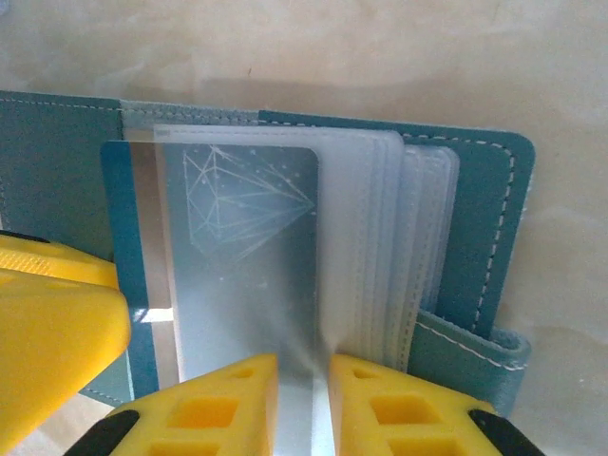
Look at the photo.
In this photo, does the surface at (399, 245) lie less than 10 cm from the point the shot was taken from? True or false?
True.
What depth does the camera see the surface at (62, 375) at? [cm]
7.7 cm.
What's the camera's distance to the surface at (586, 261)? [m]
0.074 m.
